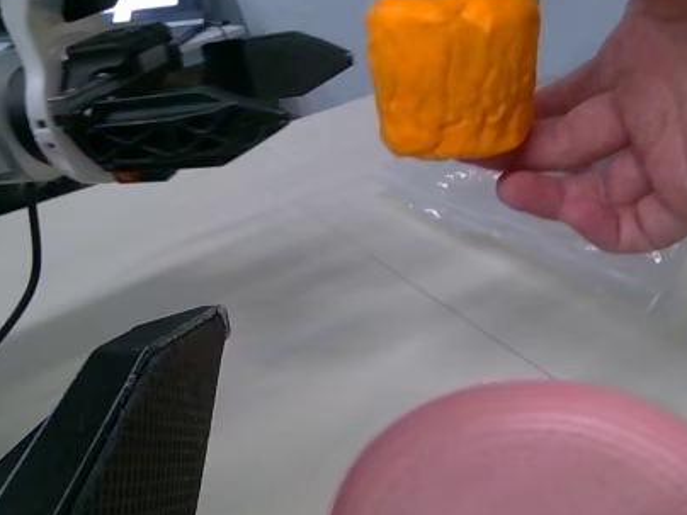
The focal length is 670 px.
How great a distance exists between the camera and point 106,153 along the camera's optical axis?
288 mm

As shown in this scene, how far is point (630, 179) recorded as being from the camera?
0.773 ft

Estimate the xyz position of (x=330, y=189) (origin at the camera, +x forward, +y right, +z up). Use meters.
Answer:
(0.677, -0.012, 0.068)

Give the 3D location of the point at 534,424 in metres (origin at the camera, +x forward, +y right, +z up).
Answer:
(0.351, 0.102, -0.089)

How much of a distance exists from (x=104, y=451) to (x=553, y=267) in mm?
461

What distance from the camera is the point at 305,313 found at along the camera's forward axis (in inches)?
19.29

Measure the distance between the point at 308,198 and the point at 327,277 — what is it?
15.8 centimetres

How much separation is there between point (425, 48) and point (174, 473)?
17.3cm

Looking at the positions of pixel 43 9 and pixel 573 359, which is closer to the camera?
pixel 43 9

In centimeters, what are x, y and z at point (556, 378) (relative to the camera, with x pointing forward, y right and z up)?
(38.9, 12.6, -7.1)

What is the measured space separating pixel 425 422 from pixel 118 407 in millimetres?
306

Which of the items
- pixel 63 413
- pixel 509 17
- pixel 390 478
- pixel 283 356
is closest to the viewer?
pixel 63 413

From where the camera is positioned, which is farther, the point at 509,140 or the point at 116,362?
the point at 509,140

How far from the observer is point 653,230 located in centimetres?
23.3

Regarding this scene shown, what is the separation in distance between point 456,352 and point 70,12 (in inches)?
11.20

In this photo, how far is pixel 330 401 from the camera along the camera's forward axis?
0.398 meters

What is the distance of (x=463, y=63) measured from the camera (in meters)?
0.217

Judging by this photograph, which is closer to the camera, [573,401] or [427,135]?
[427,135]

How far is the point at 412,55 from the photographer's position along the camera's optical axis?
219 millimetres

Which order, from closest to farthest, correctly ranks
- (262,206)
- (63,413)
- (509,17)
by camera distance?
(63,413)
(509,17)
(262,206)

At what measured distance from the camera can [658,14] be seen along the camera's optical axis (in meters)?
0.204

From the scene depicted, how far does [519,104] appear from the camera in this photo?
226 millimetres

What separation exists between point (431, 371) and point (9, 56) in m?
0.280
